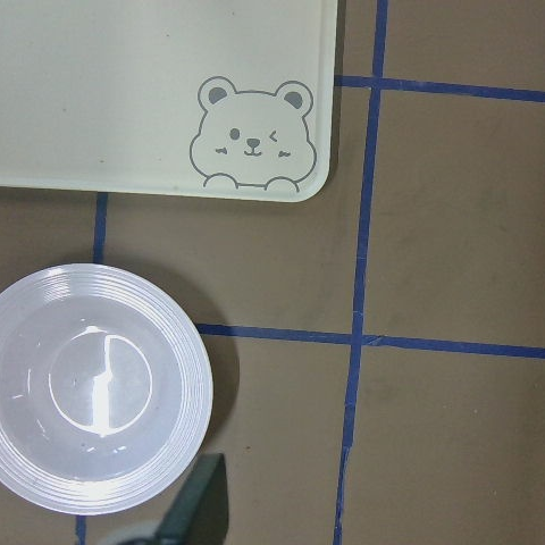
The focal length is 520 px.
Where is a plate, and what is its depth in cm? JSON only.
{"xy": [97, 374], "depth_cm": 48.8}
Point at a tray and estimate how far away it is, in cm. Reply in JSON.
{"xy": [198, 97], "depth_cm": 48.4}
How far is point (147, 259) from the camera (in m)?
0.49
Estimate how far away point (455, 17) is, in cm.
48.7
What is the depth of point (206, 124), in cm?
48.5
